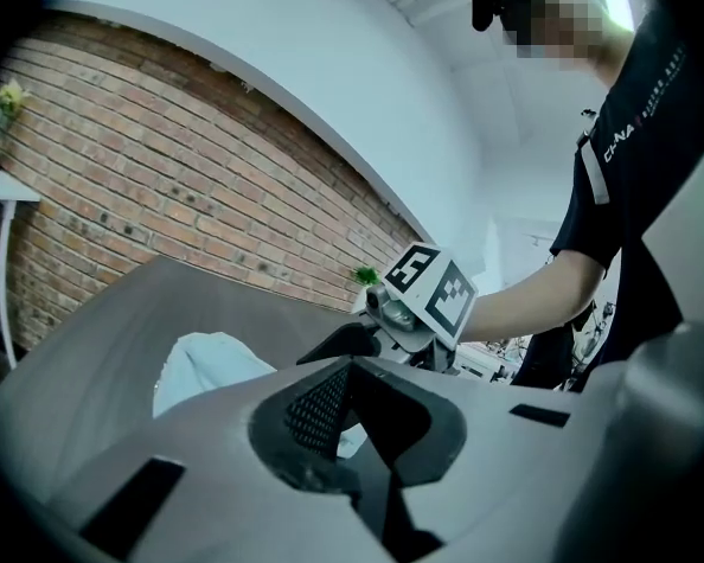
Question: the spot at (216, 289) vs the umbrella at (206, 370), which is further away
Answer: The spot at (216, 289).

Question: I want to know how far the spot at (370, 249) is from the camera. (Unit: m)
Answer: Approximately 1.026 m.

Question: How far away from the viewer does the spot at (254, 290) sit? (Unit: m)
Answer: Approximately 0.635 m.

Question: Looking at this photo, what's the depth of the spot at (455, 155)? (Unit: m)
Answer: Approximately 1.172 m.

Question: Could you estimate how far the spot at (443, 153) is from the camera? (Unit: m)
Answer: Approximately 1.051 m.

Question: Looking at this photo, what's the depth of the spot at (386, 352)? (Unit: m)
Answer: Approximately 0.155 m.

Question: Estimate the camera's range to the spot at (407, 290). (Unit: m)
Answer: Approximately 0.148 m.

